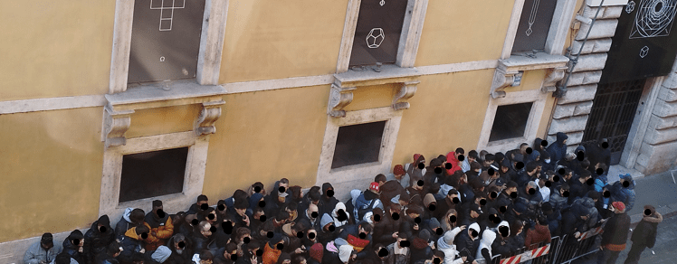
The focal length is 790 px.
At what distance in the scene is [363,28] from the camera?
13820 millimetres

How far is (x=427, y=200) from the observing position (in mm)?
13742

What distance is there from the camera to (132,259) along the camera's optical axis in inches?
441

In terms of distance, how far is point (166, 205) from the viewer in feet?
42.0

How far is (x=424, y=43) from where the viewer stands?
14.5 metres

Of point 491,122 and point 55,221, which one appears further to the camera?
point 491,122

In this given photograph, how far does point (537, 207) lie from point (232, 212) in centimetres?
551

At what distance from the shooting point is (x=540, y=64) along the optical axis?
16125 mm

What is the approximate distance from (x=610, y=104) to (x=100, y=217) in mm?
12327

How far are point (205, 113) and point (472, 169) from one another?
549cm

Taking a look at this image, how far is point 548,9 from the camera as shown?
53.5 ft

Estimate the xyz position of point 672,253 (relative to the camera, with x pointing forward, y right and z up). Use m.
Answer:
(16.28, 6.92, -2.52)

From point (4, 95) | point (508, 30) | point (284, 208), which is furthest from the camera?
point (508, 30)

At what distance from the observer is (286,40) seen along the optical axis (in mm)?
12758

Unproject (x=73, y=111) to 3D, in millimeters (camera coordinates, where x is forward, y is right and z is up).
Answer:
(11094, -3730, 287)

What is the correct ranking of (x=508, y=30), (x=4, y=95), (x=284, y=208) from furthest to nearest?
(x=508, y=30), (x=284, y=208), (x=4, y=95)

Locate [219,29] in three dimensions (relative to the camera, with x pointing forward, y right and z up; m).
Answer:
(11.97, -1.81, 1.56)

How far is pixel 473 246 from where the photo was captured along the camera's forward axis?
1280 centimetres

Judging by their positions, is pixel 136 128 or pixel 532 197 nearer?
pixel 136 128

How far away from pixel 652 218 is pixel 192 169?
8.07m

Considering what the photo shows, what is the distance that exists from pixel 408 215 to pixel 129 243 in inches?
179

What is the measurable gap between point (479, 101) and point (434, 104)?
1.20 meters

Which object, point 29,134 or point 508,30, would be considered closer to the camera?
point 29,134
